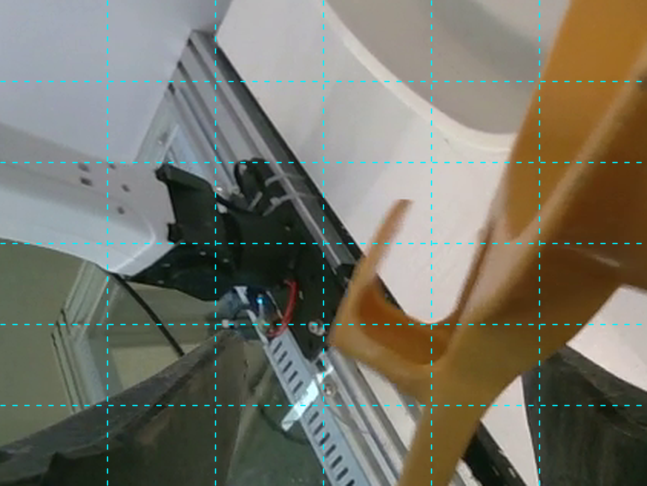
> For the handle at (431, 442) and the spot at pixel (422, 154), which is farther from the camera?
The spot at pixel (422, 154) lies farther out.
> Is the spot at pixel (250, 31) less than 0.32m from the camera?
no
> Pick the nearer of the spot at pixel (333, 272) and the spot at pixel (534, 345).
The spot at pixel (534, 345) is closer to the camera.
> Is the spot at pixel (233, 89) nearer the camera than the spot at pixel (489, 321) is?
no
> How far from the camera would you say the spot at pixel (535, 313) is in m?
0.069m, roughly.
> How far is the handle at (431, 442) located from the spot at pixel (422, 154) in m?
I get 0.360m.
